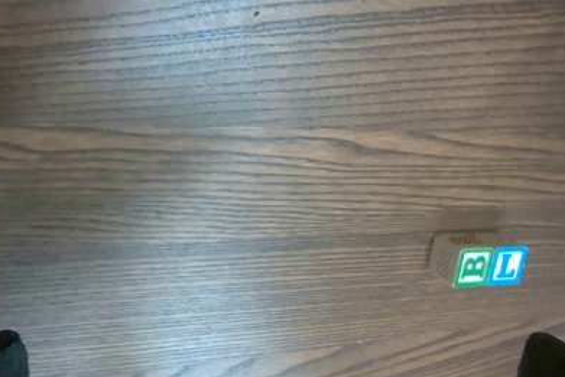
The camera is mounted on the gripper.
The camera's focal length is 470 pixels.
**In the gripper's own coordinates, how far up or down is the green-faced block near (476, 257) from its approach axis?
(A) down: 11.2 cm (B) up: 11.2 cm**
A

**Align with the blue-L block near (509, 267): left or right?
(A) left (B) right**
B

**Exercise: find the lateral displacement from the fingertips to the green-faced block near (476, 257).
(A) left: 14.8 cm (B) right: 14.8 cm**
B

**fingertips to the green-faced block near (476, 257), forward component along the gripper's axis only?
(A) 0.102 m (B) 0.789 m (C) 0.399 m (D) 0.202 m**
D

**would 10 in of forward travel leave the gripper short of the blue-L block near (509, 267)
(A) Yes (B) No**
B

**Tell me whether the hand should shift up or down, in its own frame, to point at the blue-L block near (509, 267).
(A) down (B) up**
A

